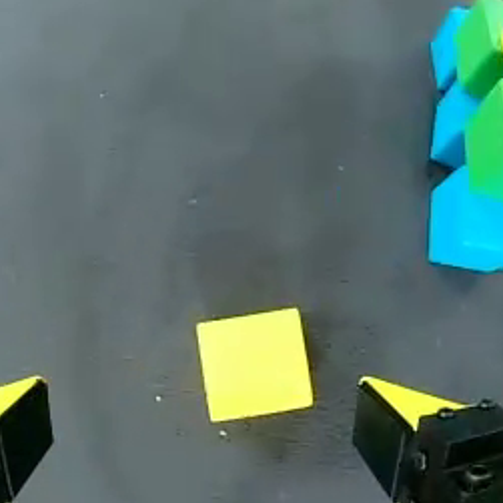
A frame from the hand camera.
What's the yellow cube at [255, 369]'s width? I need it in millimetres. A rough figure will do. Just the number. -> 29
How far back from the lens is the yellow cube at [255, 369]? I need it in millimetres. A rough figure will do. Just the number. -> 115
